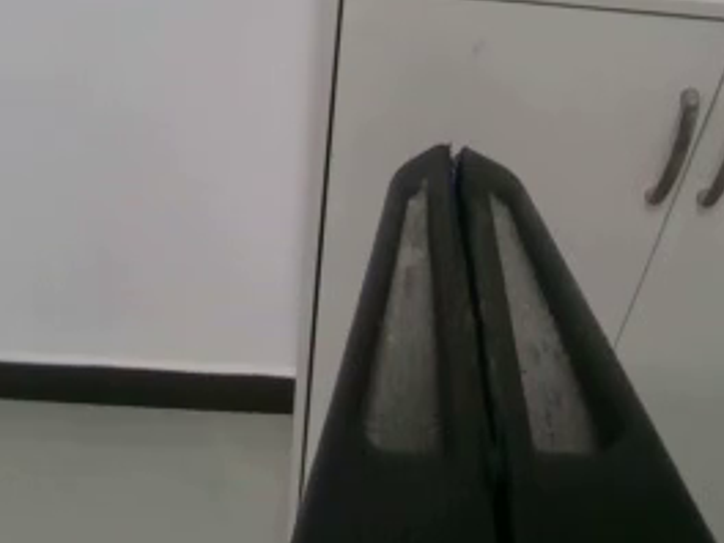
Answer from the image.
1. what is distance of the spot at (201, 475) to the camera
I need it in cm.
around 113 centimeters
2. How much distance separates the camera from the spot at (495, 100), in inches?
around 22 inches
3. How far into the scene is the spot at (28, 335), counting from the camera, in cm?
around 112 centimeters
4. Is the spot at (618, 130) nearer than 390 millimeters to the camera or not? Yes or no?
no
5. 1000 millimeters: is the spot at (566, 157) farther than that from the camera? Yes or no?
no
